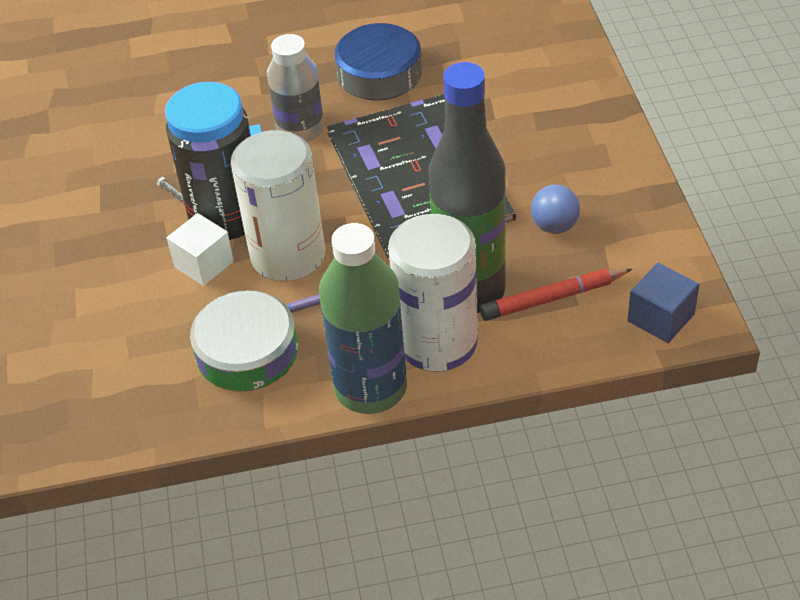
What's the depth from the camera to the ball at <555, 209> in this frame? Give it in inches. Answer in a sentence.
The camera is separated from the ball at <555, 209> by 46.0 inches.
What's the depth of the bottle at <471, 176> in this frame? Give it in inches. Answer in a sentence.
The camera is separated from the bottle at <471, 176> by 40.7 inches.
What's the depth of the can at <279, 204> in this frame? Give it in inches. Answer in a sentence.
The camera is separated from the can at <279, 204> by 43.6 inches.
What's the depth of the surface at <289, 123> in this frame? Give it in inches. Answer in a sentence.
The camera is separated from the surface at <289, 123> by 50.4 inches.
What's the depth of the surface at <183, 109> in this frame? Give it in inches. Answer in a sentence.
The camera is separated from the surface at <183, 109> by 44.7 inches.
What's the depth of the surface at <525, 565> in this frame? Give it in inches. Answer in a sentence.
The camera is separated from the surface at <525, 565> by 72.6 inches.
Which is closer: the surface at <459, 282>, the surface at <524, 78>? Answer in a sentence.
Of the surface at <459, 282> and the surface at <524, 78>, the shallower in depth is the surface at <459, 282>.
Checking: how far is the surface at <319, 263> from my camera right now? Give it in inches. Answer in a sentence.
Along the camera's viewing axis, the surface at <319, 263> is 46.6 inches out.
